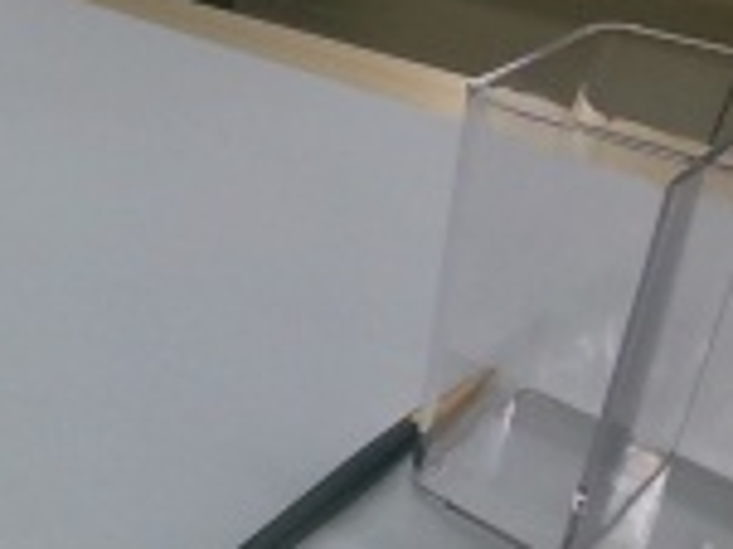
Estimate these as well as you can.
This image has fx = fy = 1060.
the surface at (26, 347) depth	12 inches.
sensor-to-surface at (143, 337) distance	12 inches.
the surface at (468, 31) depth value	67 inches.
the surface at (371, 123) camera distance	18 inches.
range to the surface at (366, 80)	22 inches.
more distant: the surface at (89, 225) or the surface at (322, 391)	The surface at (89, 225).
